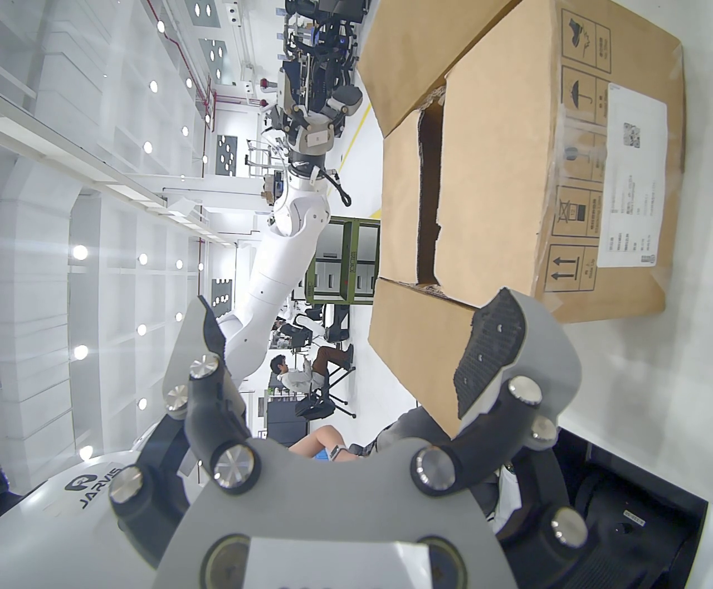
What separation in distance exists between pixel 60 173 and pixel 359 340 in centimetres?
499.0

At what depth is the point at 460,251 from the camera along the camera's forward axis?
242mm

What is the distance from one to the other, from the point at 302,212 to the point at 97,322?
5416mm

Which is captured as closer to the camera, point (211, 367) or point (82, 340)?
point (211, 367)

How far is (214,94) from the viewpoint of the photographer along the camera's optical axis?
595.8cm

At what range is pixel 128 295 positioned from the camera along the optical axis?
481.1 cm

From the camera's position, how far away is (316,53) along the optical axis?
359.7 centimetres

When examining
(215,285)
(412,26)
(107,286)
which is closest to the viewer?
(412,26)

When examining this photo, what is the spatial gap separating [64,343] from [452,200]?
5.908 meters

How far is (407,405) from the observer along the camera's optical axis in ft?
6.679

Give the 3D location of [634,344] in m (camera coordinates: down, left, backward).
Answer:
(0.055, -0.278, -0.233)

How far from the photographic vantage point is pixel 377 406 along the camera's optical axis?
8.595 feet

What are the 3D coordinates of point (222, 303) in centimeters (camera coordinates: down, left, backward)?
(41.7, 315.0, -672.0)

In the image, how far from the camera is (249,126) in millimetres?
6160

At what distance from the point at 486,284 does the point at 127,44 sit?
627.9 cm

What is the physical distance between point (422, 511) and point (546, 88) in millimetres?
223

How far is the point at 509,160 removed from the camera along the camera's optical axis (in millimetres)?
183

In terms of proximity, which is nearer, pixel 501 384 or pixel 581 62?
pixel 501 384

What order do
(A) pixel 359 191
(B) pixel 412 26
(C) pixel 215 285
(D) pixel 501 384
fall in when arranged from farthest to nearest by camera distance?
1. (C) pixel 215 285
2. (A) pixel 359 191
3. (B) pixel 412 26
4. (D) pixel 501 384

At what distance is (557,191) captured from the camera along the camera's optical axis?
0.158 meters

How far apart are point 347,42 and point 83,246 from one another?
506.9 cm

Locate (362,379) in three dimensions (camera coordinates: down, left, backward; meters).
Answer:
(1.102, -0.183, -3.159)

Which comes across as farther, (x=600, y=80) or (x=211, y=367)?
(x=600, y=80)
